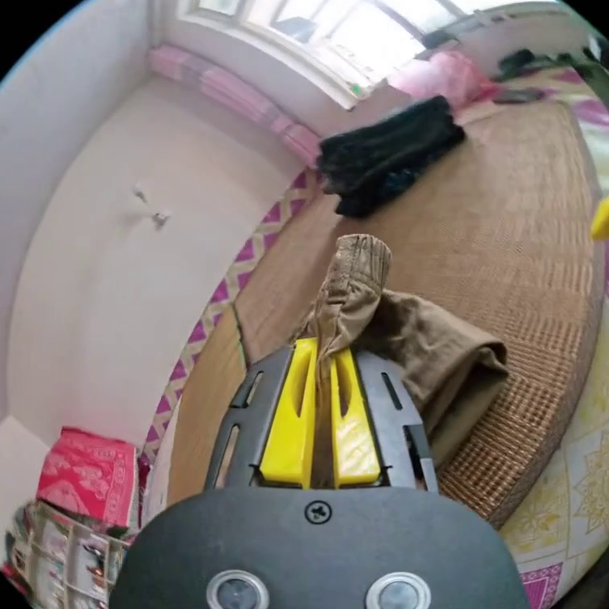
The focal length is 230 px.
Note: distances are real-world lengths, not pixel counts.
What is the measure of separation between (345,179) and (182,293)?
7.802ft

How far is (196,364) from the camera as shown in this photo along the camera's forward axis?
2.566 metres

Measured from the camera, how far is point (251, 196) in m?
2.688

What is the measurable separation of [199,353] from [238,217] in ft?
5.639

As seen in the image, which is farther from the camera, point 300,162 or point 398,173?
point 300,162

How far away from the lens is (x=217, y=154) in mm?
2419

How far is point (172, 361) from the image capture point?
254.5cm

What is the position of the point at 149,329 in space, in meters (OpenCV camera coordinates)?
(-1.891, 0.239, 2.419)

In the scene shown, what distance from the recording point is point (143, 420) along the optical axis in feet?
7.947

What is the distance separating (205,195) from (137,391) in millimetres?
2567

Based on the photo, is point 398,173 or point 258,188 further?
point 258,188

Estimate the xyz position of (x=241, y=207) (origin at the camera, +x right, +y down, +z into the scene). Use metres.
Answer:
(-0.782, -1.205, 2.672)

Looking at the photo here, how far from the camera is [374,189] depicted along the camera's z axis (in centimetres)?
81.6

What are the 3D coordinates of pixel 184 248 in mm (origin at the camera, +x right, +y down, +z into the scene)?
(-1410, -687, 2495)

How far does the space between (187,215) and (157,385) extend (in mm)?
2106

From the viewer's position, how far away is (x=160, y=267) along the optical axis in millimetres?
2413

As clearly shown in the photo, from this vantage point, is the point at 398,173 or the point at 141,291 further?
the point at 141,291

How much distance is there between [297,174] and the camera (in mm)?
2818

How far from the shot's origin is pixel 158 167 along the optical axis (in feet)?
7.146

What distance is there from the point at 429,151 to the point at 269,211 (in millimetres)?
2358

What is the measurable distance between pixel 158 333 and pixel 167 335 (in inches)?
4.57
